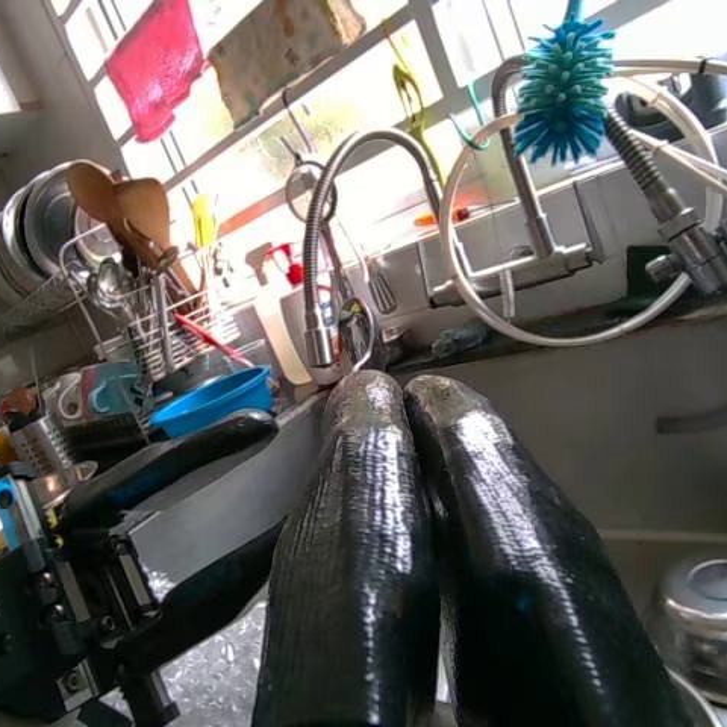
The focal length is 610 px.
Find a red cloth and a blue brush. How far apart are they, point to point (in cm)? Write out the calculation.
Red cloth: pixel (155, 64), depth: about 85.8 cm
Blue brush: pixel (570, 64), depth: about 38.1 cm
Gap across the image: about 46.8 cm
Depth gap = 85.8 - 38.1 = 47.7 cm
Straight-line distance = sqrt(gap across the image^2 + depth gap^2) = sqrt(46.8^2 + 47.7^2) = 66.8 cm
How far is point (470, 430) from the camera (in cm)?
7.6
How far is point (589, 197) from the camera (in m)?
0.559
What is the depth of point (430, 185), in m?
0.636
